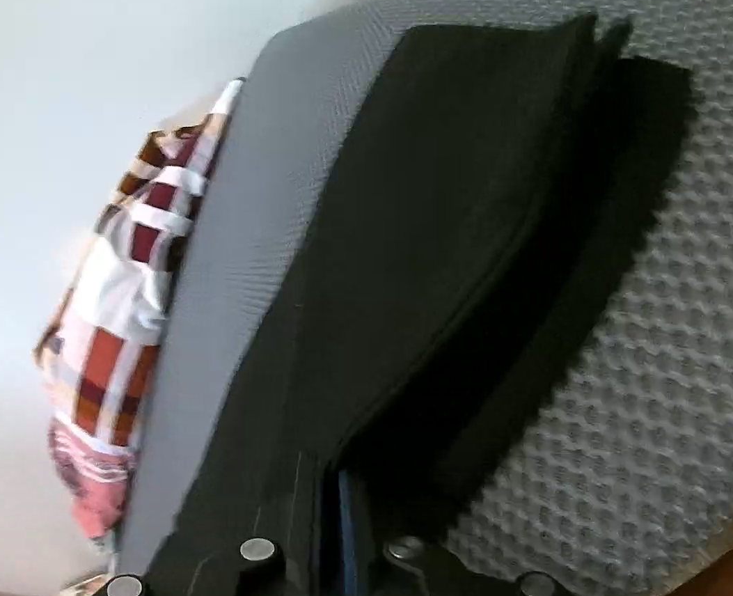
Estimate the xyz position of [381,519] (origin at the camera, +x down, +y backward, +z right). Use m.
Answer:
(0.046, -0.081, 0.004)

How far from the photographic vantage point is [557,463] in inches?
4.06

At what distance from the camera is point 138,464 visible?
0.544 m

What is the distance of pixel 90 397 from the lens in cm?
48.8

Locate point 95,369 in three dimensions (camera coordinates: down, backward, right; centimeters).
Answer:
(8.7, -48.6, -36.4)

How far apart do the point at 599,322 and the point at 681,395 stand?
0.104ft

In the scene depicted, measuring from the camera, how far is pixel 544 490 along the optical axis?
0.103 m

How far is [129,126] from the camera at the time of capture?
512mm

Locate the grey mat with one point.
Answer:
[711,334]

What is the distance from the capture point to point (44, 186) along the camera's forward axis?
47.5cm

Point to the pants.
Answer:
[439, 216]

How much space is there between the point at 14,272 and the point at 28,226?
78 mm

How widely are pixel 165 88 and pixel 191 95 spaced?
0.137 ft

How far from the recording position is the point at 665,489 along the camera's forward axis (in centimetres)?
7.5

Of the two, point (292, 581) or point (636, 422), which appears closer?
point (292, 581)

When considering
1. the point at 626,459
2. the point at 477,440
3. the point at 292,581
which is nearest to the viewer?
the point at 292,581

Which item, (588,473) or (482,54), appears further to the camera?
(482,54)

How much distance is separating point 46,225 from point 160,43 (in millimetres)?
313

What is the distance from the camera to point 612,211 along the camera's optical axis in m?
0.104
